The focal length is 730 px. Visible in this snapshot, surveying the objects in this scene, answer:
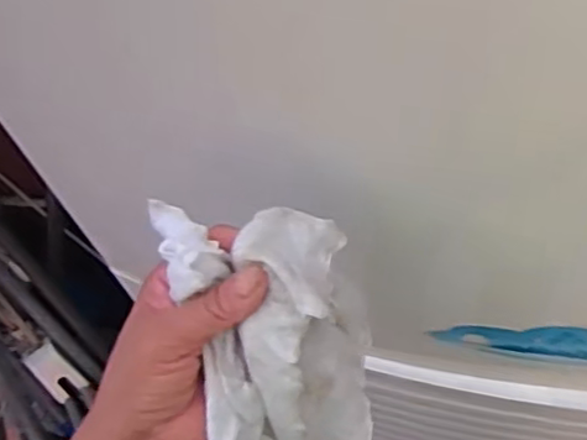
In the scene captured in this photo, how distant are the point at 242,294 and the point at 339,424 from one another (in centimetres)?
10.5

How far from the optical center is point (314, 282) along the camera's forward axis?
0.359 meters

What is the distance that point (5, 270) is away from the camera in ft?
3.578

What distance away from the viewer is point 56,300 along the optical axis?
3.765 ft

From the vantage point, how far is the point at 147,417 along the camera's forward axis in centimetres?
36.7

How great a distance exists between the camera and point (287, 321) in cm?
36.4

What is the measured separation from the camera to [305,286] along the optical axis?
1.160ft

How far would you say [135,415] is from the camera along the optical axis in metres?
0.364

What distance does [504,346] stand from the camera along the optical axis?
550mm

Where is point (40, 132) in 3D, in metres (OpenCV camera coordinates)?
(-0.184, -0.062, 0.596)

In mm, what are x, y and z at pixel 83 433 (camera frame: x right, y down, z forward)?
(-102, 107, 376)

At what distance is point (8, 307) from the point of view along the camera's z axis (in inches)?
43.57

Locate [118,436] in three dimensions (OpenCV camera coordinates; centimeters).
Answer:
(-8.5, 10.8, 36.9)

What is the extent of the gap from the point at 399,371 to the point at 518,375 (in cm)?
14.1
